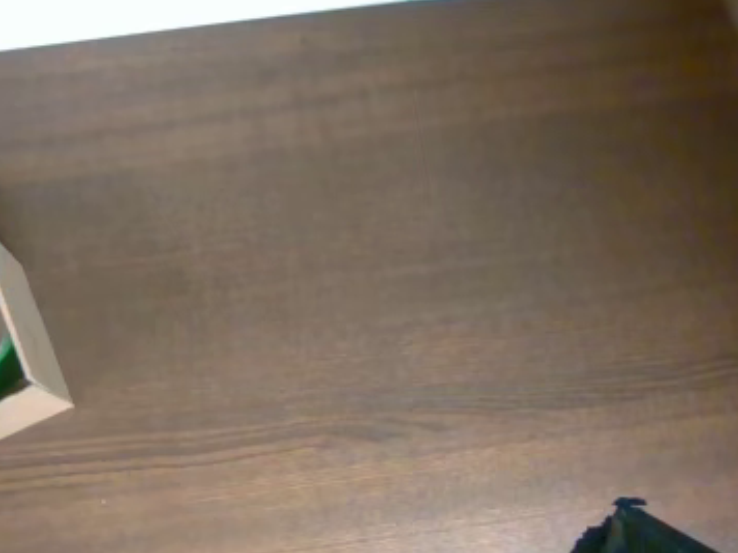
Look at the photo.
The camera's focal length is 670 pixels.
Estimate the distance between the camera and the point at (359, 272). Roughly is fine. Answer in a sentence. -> It's roughly 59 centimeters from the lens.
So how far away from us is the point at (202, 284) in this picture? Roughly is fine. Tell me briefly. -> Somewhere near 56 centimeters.
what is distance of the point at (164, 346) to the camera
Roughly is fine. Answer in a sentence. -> It's 54 centimeters away.
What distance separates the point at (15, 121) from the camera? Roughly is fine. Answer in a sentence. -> It's roughly 59 centimeters from the lens.
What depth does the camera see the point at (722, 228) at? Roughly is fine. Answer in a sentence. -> That's 65 centimeters.
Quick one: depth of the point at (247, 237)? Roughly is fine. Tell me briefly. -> Around 58 centimeters.
